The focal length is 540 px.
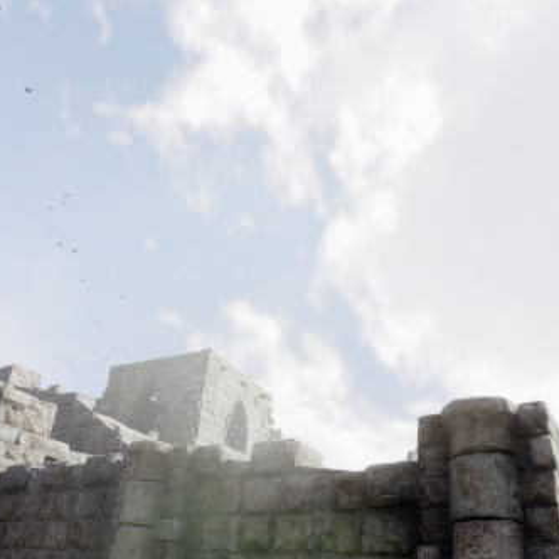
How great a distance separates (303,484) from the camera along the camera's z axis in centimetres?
633

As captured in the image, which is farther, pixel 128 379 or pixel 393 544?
pixel 128 379

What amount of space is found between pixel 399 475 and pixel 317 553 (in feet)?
4.38

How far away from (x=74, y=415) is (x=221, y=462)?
12.3m

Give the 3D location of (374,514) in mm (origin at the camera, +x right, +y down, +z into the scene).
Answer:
(1070, 2654, 5658)

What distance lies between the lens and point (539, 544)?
449cm

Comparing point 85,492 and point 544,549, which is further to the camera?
point 85,492

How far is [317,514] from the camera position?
602 cm

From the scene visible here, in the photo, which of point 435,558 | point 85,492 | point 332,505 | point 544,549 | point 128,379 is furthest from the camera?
point 128,379

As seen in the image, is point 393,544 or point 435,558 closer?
point 435,558

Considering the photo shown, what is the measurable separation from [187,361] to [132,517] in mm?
17814

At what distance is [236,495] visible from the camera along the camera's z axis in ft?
22.2

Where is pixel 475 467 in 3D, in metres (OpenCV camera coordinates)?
(1.87, 1.81, 4.88)

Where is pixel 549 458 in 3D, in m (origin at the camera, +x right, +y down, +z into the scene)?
(2.54, 1.70, 4.82)

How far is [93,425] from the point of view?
55.4 ft

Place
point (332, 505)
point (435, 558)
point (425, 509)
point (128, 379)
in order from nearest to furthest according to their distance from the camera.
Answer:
point (435, 558) → point (425, 509) → point (332, 505) → point (128, 379)

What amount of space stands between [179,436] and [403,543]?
60.5ft

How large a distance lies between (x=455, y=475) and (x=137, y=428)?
852 inches

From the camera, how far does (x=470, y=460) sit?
16.2 ft

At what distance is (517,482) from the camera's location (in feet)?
15.9

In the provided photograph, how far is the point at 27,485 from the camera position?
30.3 ft

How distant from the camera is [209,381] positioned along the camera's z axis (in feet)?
77.8

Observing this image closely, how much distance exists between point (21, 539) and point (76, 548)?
1.51 m
